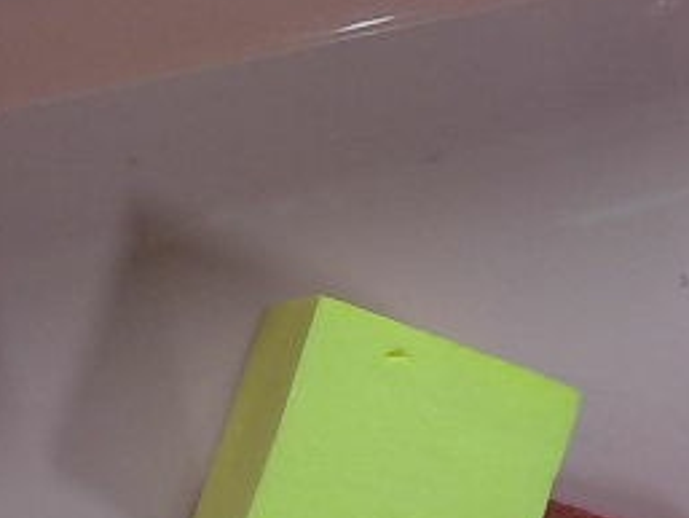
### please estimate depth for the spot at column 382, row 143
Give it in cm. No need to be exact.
Close to 32 cm.

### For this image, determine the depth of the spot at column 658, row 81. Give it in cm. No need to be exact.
It's about 34 cm away.

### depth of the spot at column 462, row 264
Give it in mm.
Looks like 325 mm.

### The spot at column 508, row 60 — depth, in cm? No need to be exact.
I'd estimate 33 cm.

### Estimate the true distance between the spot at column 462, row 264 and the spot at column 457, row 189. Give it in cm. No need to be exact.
Estimated: 2 cm.

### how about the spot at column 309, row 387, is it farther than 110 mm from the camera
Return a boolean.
true

